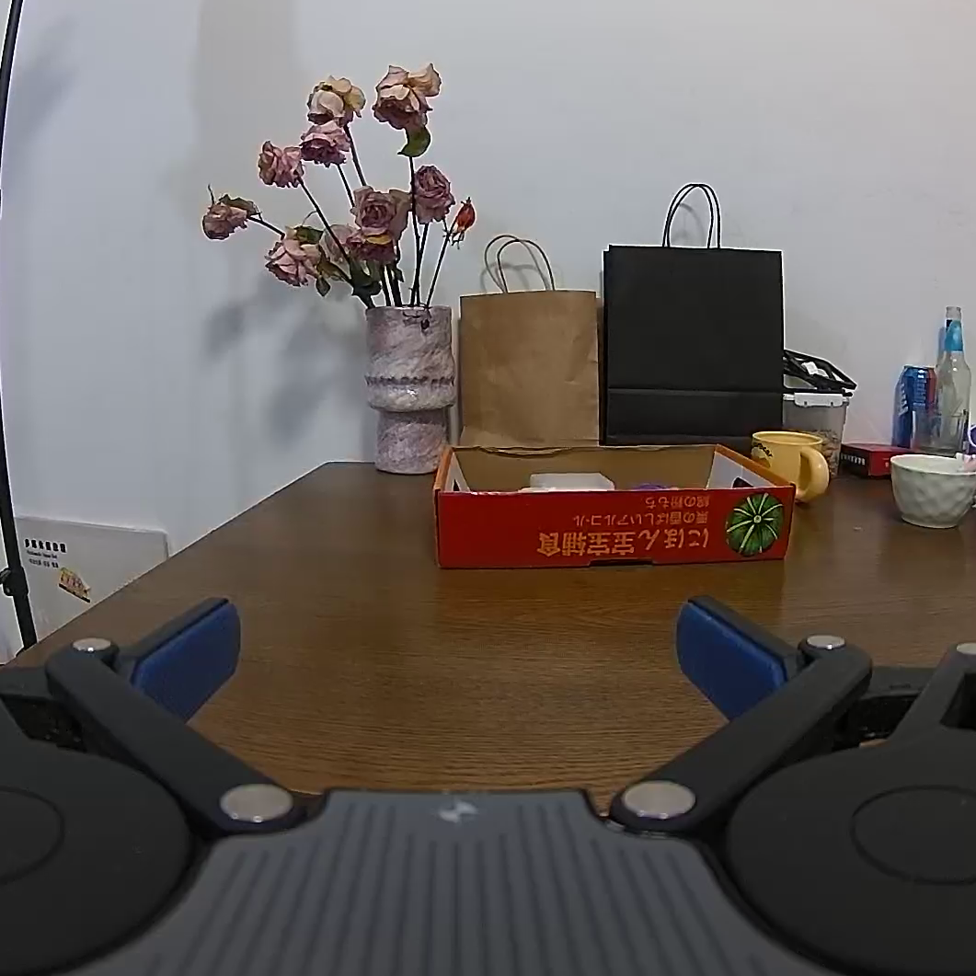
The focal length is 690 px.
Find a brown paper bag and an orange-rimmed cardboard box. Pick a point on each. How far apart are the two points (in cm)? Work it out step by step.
Brown paper bag: at (527, 349), depth: about 99.2 cm
Orange-rimmed cardboard box: at (681, 502), depth: about 57.7 cm
Gap in the image plane: about 20.6 cm
Depth gap = 99.2 - 57.7 = 41.5 cm
Straight-line distance = sqrt(gap in the image plane^2 + depth gap^2) = sqrt(20.6^2 + 41.5^2) = 46.3 cm
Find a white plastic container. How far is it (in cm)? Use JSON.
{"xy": [809, 411], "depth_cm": 89.2}
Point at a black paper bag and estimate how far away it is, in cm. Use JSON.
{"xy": [691, 319], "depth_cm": 90.1}
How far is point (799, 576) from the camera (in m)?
0.542
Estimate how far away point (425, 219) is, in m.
0.878
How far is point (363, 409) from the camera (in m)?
1.111
